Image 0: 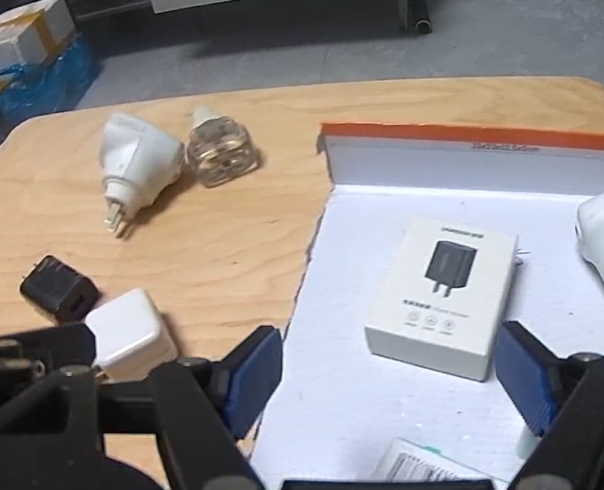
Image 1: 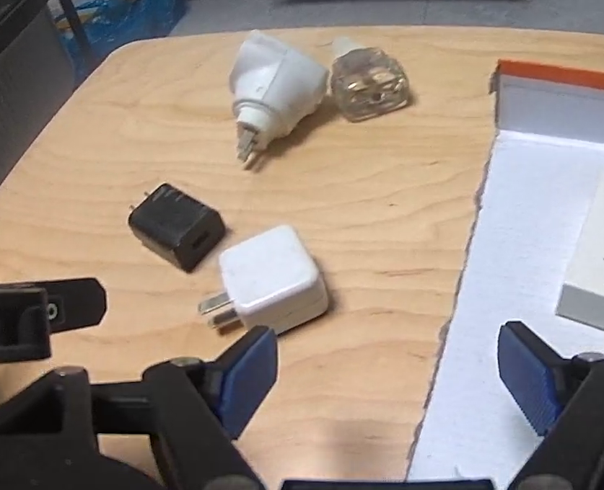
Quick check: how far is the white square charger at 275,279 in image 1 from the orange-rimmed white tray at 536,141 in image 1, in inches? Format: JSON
{"estimate_in": 6.8}
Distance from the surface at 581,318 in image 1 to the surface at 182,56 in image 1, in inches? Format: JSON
{"estimate_in": 15.1}
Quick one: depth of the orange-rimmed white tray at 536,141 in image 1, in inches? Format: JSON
{"estimate_in": 11.2}
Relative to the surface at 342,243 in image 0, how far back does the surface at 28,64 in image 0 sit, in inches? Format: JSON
{"estimate_in": 32.9}
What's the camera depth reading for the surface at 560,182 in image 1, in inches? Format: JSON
{"estimate_in": 10.4}
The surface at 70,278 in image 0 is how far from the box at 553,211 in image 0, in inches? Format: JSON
{"estimate_in": 11.7}
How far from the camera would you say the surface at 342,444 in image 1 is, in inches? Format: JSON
{"estimate_in": 8.2}
